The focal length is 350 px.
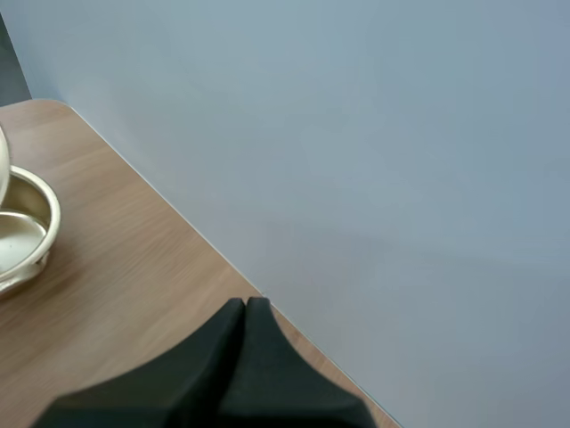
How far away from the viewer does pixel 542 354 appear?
0.25m

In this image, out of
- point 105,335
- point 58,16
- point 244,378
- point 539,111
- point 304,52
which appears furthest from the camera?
point 58,16

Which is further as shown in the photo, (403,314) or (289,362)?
(403,314)

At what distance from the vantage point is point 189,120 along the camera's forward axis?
1.218 ft

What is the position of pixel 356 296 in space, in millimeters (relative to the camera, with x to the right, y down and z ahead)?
(70, 79, 347)

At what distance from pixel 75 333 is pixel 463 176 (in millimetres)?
415

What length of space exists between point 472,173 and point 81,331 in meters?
0.42

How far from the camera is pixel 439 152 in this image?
0.718 ft

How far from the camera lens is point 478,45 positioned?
0.580 feet

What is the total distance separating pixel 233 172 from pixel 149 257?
0.18m

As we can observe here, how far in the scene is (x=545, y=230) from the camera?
20.4cm

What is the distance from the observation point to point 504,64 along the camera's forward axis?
0.573ft

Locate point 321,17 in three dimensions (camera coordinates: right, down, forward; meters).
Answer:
(0.022, -0.127, 0.218)

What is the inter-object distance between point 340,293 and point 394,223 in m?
0.12

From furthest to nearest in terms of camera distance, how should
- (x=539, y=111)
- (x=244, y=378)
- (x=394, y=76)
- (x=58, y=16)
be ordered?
(x=58, y=16) > (x=394, y=76) > (x=539, y=111) > (x=244, y=378)

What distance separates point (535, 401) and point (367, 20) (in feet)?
1.02

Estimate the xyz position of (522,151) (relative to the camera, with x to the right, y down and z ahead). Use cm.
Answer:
(13.1, -3.7, 19.0)

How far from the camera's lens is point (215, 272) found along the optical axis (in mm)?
476

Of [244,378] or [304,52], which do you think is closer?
[244,378]

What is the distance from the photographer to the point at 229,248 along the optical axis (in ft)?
1.53

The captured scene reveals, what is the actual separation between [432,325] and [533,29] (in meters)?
0.23

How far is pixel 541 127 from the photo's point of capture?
0.589ft

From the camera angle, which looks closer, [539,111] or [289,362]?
[289,362]
